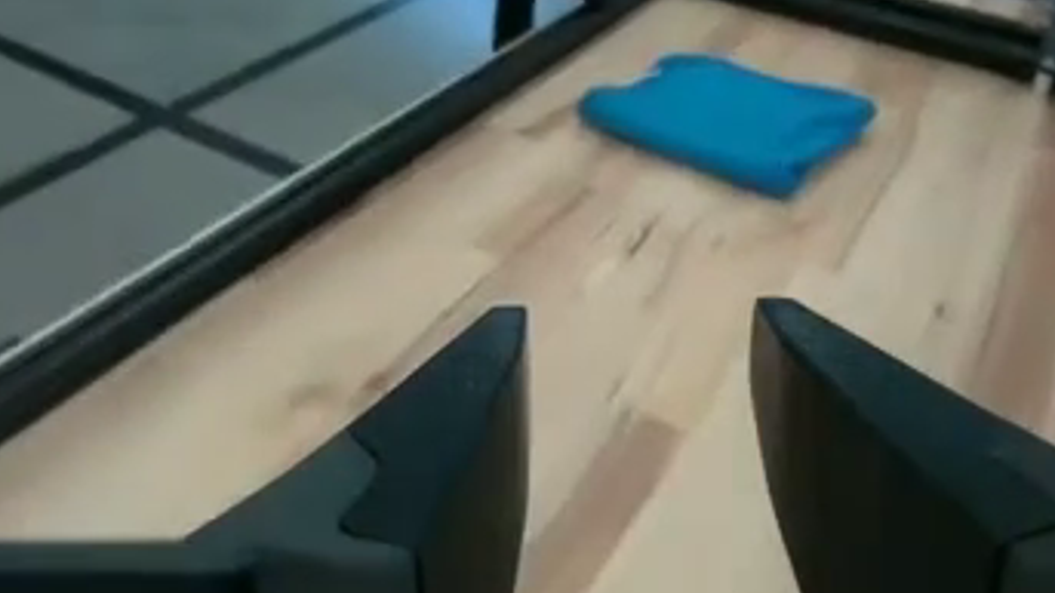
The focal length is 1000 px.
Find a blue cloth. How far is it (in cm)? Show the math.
Location: (752, 127)
Edges: (602, 89), (840, 152)
Apparent span = √((840 − 602)² + (152 − 89)²) = 246 px
True span ≈ 15.6 cm
Depth = focal length × true span ÷ apparent span = 1000 × 15.6 ÷ 246 = 63.4 cm
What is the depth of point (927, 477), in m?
0.066
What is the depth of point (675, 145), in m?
0.611
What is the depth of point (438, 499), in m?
0.063
